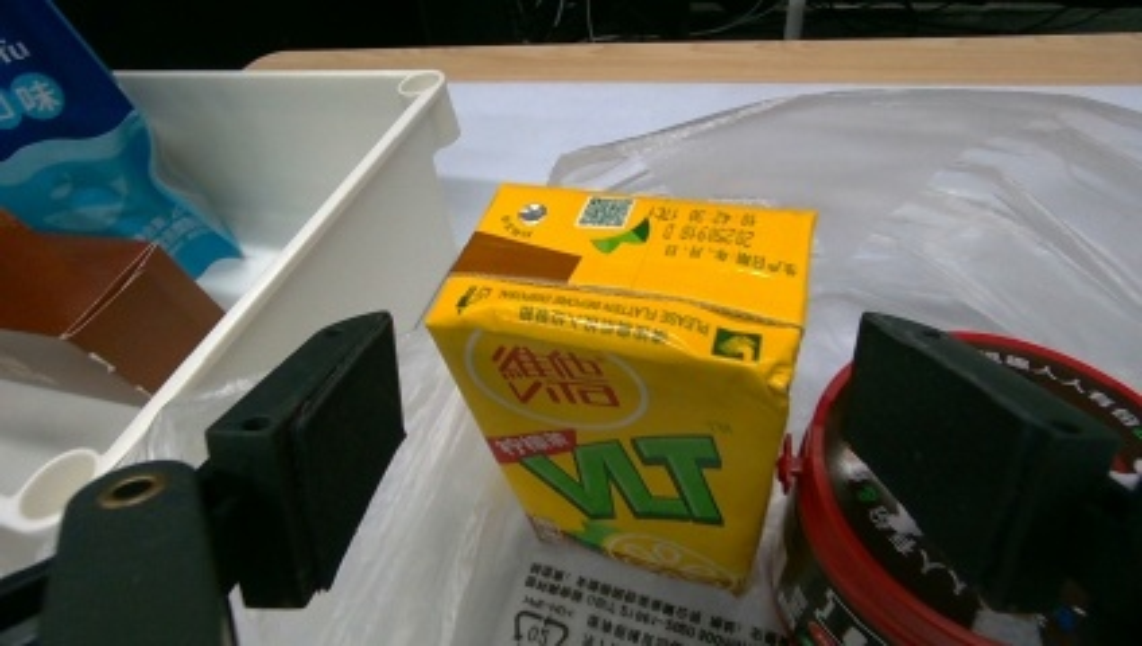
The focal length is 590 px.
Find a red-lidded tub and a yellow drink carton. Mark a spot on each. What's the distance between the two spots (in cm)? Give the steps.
Red-lidded tub: pixel (825, 571), depth ≈ 11.1 cm
Yellow drink carton: pixel (634, 335), depth ≈ 9.2 cm
Difference across the image ≈ 6.0 cm
Depth difference = 11.1 - 9.2 = 1.9 cm
Total distance = sqrt(difference across the image^2 + depth difference^2) = sqrt(6.0^2 + 1.9^2) = 6.3 cm
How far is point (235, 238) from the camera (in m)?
0.312
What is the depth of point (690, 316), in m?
0.093
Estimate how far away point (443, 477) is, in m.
0.162
